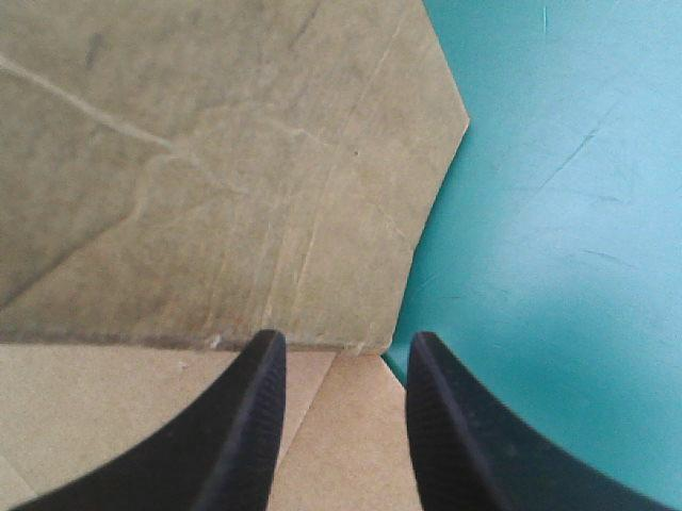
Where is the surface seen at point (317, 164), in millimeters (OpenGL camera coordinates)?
(-6, 18, -142)

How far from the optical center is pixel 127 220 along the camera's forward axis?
0.321 ft

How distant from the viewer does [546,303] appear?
206 mm

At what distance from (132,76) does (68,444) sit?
27.6 centimetres

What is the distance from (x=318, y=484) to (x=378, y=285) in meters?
0.099

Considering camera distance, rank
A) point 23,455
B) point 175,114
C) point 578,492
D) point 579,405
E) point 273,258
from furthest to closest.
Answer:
point 23,455 → point 579,405 → point 273,258 → point 175,114 → point 578,492

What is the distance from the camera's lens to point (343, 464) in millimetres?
229

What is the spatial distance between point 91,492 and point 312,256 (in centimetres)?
9.7

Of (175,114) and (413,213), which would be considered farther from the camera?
(413,213)

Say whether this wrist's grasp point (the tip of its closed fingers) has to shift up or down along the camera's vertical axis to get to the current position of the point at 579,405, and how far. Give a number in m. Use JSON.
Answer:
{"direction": "down", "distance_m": 0.033}

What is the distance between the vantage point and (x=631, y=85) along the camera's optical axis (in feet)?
0.669

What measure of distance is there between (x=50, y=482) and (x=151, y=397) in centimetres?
8.6

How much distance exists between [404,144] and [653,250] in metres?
0.100

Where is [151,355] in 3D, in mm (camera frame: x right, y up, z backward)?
(-100, -66, -281)

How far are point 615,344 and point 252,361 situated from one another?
152mm

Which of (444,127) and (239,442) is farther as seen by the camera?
(444,127)

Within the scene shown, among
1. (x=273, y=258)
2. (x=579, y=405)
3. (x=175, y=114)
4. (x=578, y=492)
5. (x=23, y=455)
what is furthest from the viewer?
(x=23, y=455)

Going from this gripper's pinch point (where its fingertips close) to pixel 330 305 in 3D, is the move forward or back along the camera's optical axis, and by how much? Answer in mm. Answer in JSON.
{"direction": "forward", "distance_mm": 48}

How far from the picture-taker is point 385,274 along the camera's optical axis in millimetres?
203

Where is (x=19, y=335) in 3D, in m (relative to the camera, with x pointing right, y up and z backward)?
(-0.052, -0.017, -0.086)

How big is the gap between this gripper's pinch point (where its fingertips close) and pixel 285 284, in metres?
0.032

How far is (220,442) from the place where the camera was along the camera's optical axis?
0.075m

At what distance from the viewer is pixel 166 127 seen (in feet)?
0.328

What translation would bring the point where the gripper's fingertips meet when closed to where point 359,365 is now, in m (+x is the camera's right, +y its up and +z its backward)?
(0.007, -0.027, -0.110)

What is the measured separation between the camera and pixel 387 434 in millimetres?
224

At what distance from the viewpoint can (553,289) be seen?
20.6 centimetres

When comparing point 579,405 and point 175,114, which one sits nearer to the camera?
point 175,114
